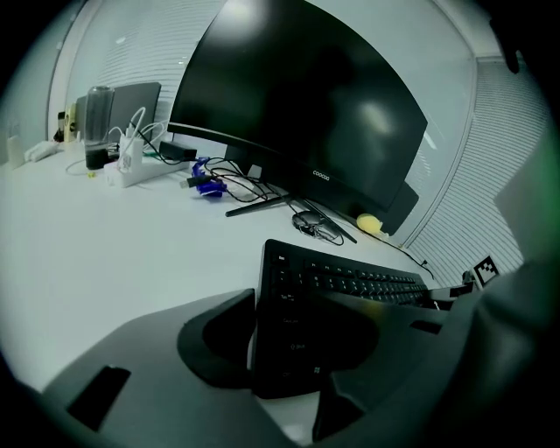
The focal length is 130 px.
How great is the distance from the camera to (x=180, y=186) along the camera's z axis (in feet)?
0.734

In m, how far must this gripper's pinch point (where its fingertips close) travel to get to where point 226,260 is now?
0.080

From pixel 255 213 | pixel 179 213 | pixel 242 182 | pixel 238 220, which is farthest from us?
pixel 242 182

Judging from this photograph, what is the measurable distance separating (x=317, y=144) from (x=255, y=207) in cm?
17.7

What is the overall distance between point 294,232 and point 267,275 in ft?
0.513

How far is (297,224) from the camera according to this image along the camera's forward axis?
262 mm

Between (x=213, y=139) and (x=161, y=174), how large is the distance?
0.528ft

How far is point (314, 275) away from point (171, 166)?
372mm

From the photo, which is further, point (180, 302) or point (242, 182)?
point (242, 182)

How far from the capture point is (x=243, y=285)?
131 millimetres

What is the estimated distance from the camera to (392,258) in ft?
1.226

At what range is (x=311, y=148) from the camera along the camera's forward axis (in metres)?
0.235

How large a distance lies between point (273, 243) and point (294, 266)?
0.030m

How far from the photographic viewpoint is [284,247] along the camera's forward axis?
0.129 m

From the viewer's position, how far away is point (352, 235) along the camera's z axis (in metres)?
0.374

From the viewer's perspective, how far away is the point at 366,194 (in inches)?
12.79

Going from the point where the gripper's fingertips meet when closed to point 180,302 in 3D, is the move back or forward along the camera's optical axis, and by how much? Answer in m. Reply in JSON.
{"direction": "back", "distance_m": 0.022}

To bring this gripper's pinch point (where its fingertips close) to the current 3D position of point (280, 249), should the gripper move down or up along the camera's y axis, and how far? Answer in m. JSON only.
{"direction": "up", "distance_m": 0.027}

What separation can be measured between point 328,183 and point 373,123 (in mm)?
186

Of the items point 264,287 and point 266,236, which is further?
point 266,236

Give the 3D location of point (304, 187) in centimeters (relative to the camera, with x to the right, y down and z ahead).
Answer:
(8.2, -11.7, 42.2)

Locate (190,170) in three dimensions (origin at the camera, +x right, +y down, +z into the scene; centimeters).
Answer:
(-23.3, -13.9, 29.4)

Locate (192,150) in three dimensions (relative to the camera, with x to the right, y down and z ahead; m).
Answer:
(-0.207, -0.174, 0.257)

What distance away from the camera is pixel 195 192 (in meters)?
0.231

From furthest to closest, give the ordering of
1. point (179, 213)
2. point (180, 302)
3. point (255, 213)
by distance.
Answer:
point (255, 213) > point (179, 213) > point (180, 302)

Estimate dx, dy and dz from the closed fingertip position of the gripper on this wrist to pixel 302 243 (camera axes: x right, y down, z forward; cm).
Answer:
(3.5, -1.5, 12.7)
